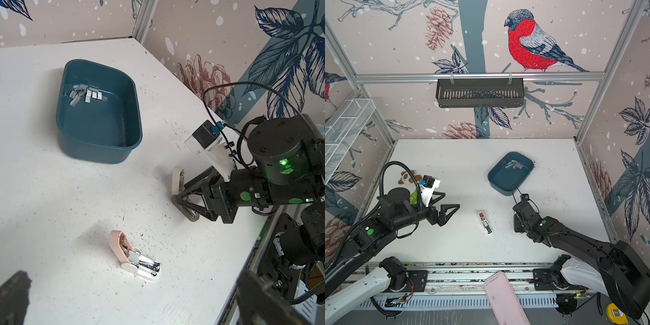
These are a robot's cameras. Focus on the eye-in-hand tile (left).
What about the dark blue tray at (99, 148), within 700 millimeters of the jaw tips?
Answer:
yes
